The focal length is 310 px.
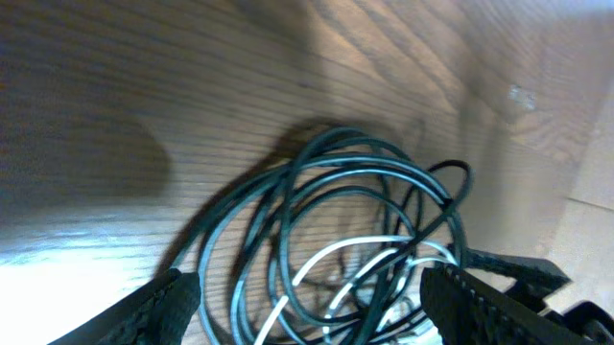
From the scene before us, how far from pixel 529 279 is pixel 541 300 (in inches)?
0.69

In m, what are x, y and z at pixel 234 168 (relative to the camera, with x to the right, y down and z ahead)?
(-0.032, -0.002, 0.134)

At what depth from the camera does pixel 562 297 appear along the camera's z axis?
695 millimetres

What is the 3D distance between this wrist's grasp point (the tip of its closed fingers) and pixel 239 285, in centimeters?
6.1

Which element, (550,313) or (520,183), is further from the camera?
(520,183)

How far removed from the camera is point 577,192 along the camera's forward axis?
0.688 meters

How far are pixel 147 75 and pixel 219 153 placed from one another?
1.53 inches

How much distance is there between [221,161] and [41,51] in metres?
0.065

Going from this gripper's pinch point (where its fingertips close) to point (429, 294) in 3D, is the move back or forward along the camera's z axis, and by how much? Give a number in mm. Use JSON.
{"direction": "back", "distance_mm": 18}

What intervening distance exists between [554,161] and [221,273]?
0.597 metres

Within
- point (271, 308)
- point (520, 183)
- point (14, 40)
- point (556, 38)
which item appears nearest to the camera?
point (14, 40)

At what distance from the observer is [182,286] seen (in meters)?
0.077

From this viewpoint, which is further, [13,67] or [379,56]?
[379,56]

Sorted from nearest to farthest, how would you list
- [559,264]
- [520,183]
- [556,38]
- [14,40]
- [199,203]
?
[14,40] < [199,203] < [556,38] < [520,183] < [559,264]

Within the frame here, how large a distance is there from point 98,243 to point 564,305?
0.912 m

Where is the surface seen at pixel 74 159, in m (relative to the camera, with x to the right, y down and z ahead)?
(-0.074, -0.004, 0.097)

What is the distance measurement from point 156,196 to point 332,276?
0.408 feet

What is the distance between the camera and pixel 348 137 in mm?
168

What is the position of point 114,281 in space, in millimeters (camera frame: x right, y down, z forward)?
(-72, 40, 115)

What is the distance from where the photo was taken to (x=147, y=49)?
0.335 ft

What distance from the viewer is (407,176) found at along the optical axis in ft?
0.553

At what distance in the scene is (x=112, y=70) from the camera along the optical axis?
9.7cm

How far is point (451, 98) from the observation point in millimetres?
239

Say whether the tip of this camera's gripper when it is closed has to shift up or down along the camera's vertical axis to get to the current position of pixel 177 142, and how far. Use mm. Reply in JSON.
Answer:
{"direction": "up", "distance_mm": 45}

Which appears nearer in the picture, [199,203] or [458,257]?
[199,203]

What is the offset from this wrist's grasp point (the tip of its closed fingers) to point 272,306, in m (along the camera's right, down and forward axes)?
(-0.019, 0.038, 0.072)

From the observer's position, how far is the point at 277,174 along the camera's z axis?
141 mm
